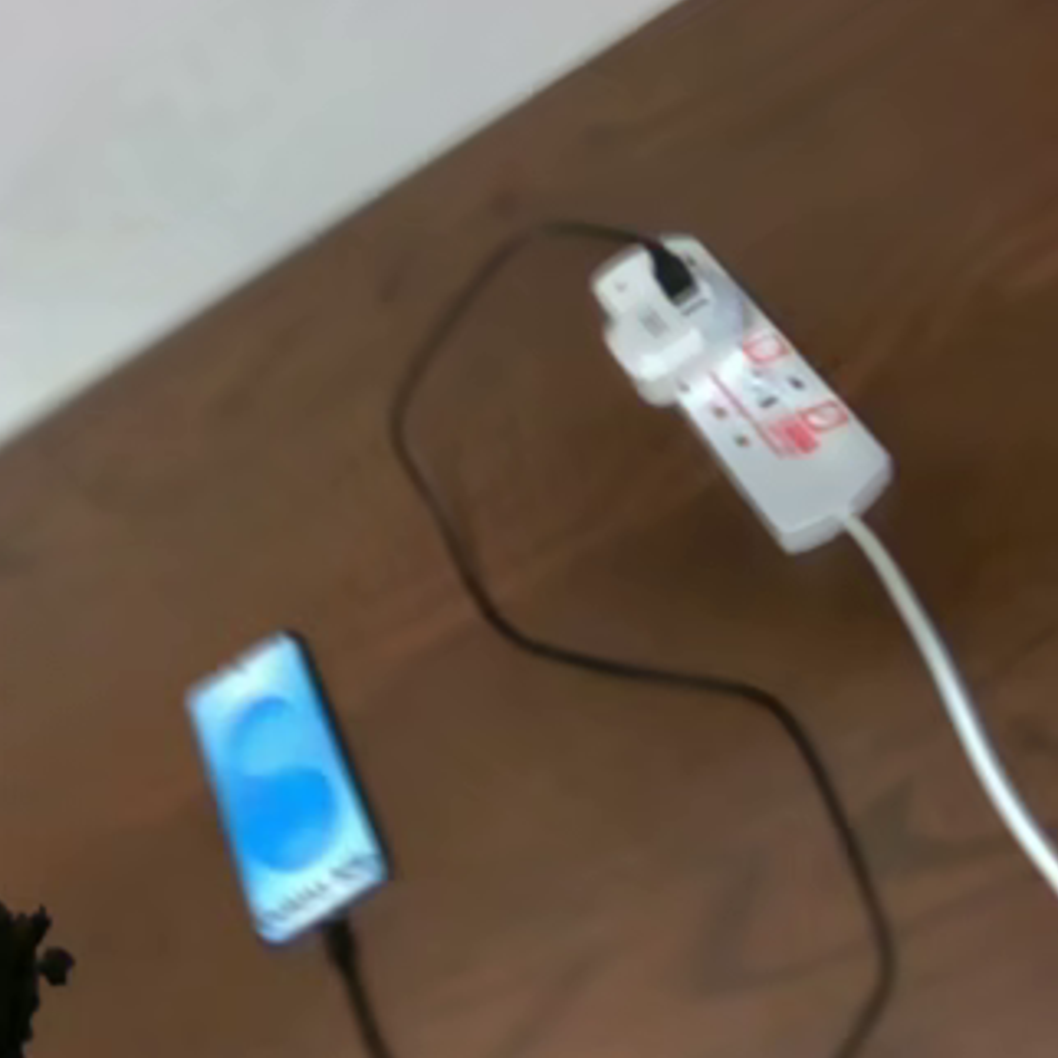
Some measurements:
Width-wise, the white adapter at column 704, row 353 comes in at 6.4 cm.
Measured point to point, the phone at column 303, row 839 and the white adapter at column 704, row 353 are 31.9 cm apart.
